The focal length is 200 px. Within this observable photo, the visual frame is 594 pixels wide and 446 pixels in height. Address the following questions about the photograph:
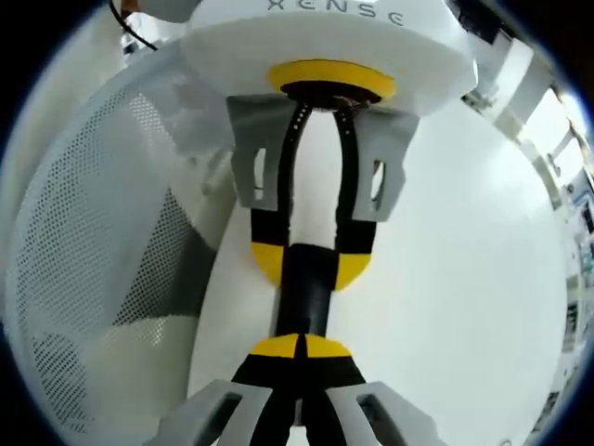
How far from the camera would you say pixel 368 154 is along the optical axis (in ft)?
0.294

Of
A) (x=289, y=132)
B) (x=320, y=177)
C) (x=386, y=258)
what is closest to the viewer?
(x=289, y=132)

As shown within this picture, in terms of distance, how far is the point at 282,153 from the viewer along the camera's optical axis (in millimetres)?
96

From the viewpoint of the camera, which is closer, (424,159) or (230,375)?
(230,375)

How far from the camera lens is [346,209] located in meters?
0.111

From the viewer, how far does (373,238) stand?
11.7 cm

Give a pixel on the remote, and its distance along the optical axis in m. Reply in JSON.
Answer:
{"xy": [306, 295], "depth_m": 0.146}

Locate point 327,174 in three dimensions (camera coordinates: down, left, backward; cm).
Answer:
(-6.9, -3.3, -21.0)

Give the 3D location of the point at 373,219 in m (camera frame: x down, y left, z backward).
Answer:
(-0.009, -0.045, -0.109)

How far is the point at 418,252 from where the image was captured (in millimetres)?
183

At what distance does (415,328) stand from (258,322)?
0.153 metres

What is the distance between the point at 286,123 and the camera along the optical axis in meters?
0.084

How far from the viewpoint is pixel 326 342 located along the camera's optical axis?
9.4 centimetres

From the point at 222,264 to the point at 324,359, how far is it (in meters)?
0.129

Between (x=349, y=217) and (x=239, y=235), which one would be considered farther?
(x=239, y=235)

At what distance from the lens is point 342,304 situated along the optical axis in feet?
0.540

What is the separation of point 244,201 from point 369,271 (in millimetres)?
130

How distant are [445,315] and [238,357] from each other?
0.714 ft
